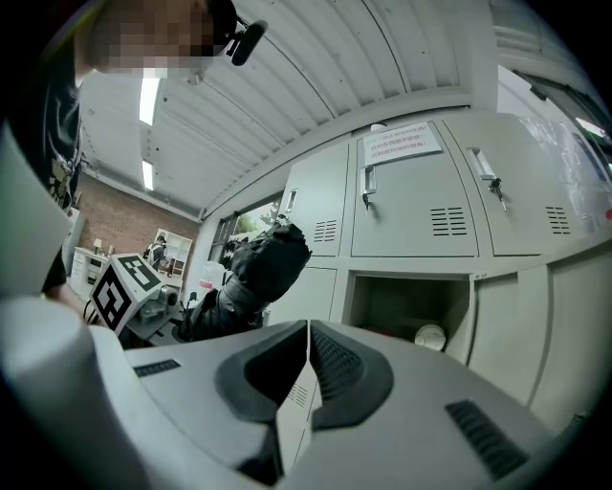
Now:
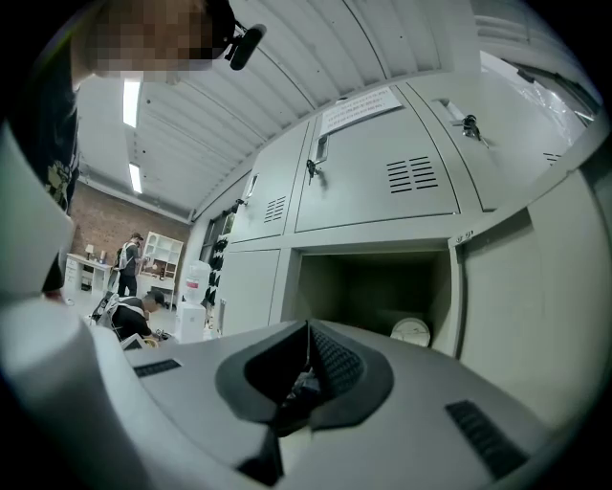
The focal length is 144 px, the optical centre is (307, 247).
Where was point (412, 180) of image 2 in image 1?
[449, 227]
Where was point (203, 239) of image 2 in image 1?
[213, 238]
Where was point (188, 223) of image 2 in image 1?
[198, 221]
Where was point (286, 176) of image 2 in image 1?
[333, 199]
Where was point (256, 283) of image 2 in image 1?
[311, 297]
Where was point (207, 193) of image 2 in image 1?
[218, 193]
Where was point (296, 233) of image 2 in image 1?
[352, 257]
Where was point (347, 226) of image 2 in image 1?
[400, 258]
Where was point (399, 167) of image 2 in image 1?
[440, 214]
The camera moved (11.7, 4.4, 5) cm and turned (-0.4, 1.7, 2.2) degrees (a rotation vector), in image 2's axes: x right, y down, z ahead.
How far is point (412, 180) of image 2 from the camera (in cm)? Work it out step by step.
In image 1: (449, 227)
Lens distortion: too large to triangulate
Depth by eye ≈ 16.8 cm
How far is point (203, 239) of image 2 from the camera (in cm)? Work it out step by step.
In image 1: (213, 238)
Lens distortion: too large to triangulate
Depth by eye ≈ 330.1 cm
